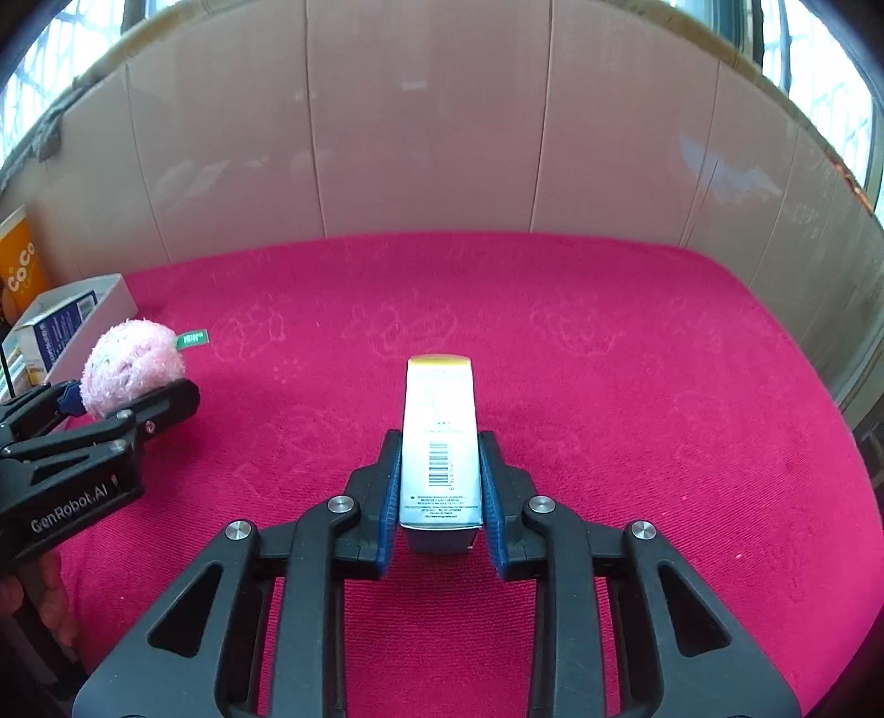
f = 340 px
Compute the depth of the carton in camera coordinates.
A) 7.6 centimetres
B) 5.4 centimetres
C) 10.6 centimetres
C

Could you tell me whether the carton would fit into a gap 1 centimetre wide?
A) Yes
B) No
B

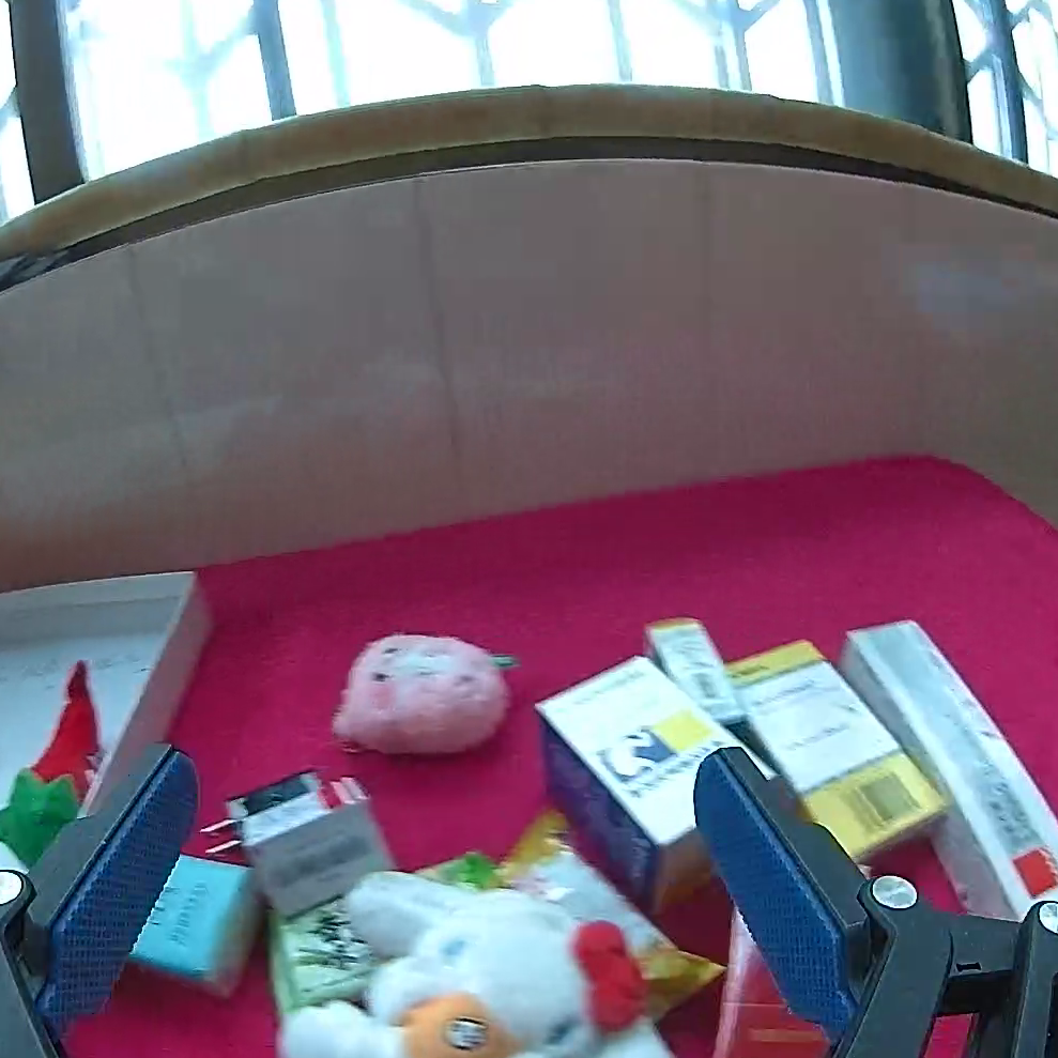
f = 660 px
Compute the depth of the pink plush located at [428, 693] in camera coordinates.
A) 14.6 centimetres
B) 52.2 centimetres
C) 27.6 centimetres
C

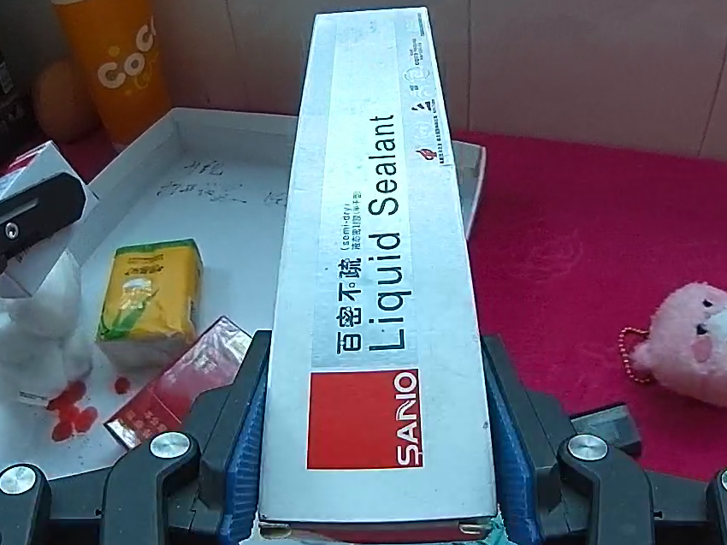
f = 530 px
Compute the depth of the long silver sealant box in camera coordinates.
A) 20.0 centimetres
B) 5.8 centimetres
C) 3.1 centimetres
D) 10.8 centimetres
D

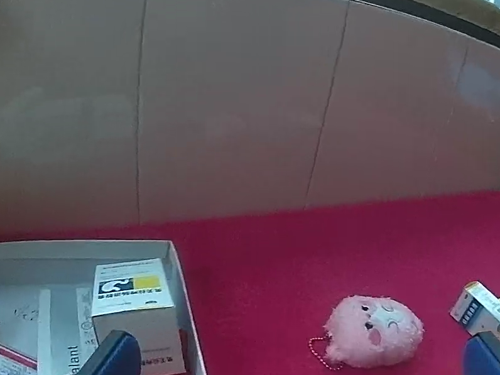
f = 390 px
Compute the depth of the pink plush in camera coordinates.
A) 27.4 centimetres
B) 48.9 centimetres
A

